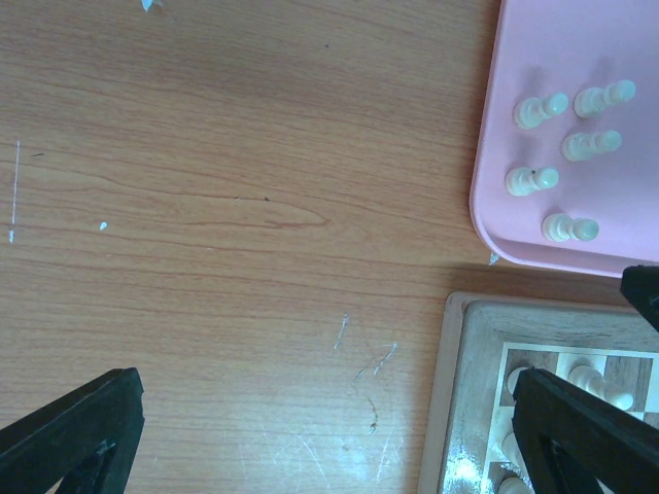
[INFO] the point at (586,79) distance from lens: 22.3 centimetres
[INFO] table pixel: (206,206)
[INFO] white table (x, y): no white table visible
